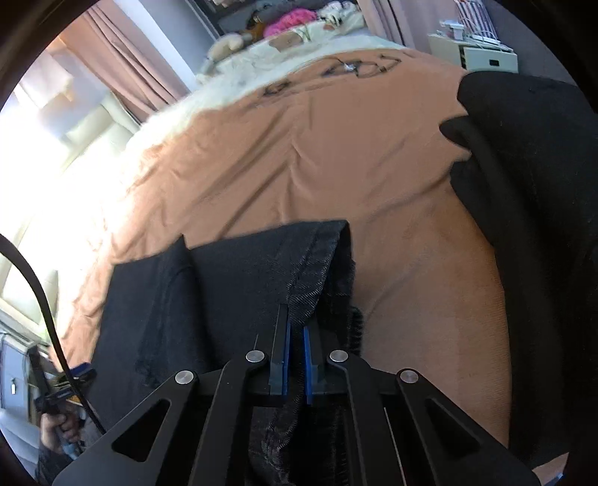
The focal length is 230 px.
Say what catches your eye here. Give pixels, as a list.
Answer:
- white bedside cabinet (475,52)
- pants (262,277)

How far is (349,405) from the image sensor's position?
0.05 meters

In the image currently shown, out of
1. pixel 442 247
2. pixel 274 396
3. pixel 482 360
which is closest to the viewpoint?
pixel 274 396

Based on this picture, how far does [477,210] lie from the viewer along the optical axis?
171 mm

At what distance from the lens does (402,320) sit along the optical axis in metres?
0.17

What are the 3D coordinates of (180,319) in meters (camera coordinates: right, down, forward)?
(-0.102, 0.061, 0.187)

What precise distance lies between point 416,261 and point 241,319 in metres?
0.16

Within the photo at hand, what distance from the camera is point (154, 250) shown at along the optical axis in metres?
0.43

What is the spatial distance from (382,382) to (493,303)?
156 mm

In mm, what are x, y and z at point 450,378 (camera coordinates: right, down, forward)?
(120, 98, 132)

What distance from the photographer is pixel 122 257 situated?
51.3cm

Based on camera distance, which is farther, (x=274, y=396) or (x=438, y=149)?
(x=438, y=149)

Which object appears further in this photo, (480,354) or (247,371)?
(480,354)

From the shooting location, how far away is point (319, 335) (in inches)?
3.62

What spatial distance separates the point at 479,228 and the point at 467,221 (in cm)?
1.5

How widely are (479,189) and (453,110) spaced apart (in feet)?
0.65

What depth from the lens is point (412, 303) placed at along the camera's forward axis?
176mm

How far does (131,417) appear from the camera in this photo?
0.04m
